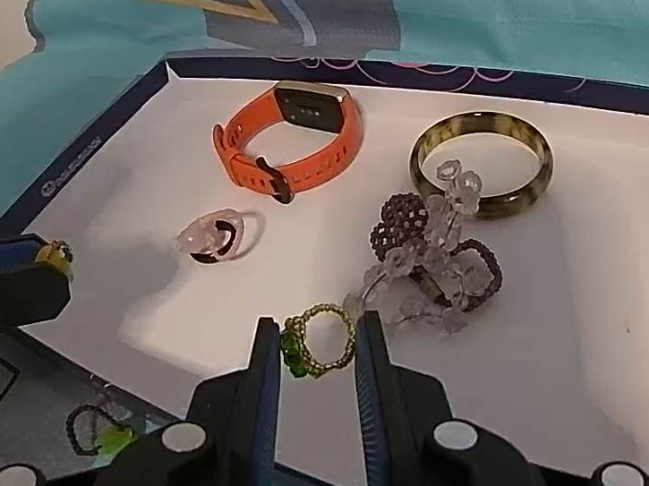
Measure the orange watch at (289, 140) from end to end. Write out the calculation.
Actual size ≈ 6.7 cm
Opposite edges: (231, 179), (352, 99)
Apparent size = √((352 - 231)² + (179 - 99)²) = 145 px
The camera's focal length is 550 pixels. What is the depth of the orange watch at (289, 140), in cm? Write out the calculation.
Distance = focal length · actual size / apparent size = 550 · 6.7 / 145 = 25.4 cm
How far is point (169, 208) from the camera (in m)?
0.262
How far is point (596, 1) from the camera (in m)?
0.261
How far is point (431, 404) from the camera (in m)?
0.090
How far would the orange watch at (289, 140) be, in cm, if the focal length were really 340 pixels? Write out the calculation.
Distance = focal length · actual size / apparent size = 340 · 6.7 / 145 = 15.7 cm
